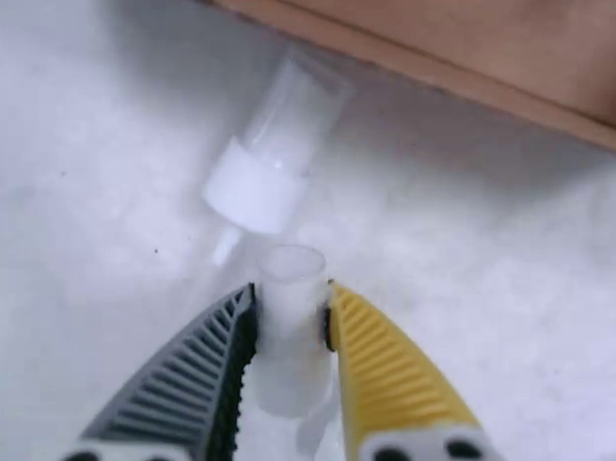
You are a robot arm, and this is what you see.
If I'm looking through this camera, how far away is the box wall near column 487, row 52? 0.111 meters.
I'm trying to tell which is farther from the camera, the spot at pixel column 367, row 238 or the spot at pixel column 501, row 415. The spot at pixel column 501, row 415 is the farther one.
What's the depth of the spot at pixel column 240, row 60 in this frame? Looks like 0.115 meters.
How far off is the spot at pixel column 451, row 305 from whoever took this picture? Around 0.145 meters.
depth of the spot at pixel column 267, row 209 Roughly 0.129 meters from the viewpoint.
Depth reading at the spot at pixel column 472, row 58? That's 0.111 meters.
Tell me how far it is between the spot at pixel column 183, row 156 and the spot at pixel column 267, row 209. Best guess: 0.028 meters.
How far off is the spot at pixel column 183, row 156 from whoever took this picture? I'd estimate 0.126 meters.
